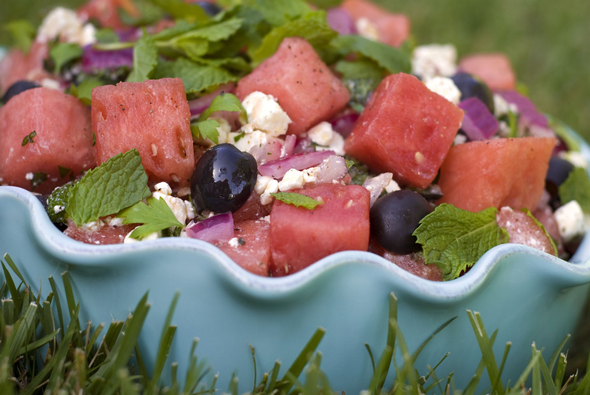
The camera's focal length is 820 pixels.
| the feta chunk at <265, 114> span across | 1.3 cm |
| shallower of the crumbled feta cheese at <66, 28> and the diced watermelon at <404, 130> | The diced watermelon |
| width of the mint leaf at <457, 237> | 2.4 cm |
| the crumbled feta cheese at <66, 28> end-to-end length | 2.1 cm |
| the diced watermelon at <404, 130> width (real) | 2.9 cm |
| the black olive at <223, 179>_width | 2.1 cm |
